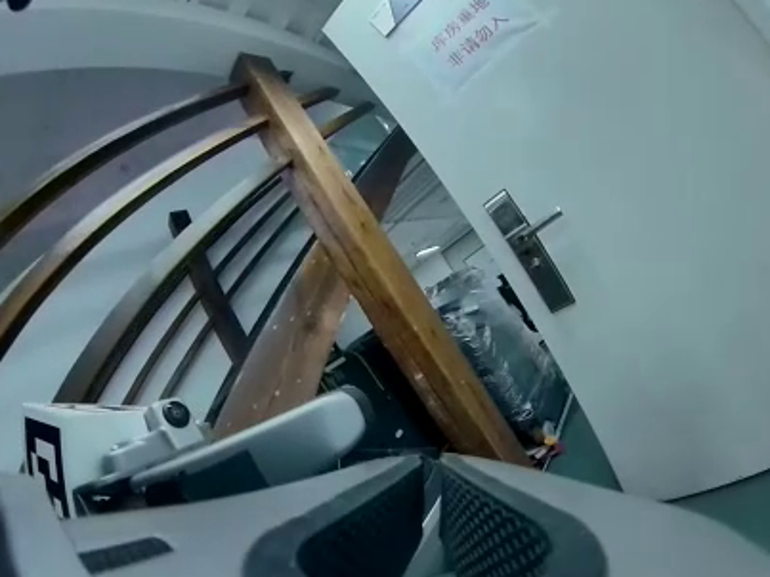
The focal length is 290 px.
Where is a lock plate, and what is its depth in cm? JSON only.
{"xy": [526, 253], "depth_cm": 71.5}
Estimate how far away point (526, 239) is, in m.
0.702
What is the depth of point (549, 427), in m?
1.489
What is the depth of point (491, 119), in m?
0.632
